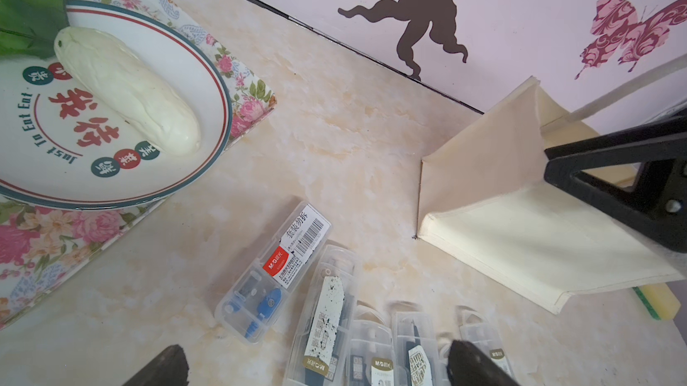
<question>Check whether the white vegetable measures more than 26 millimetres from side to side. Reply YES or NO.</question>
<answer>YES</answer>
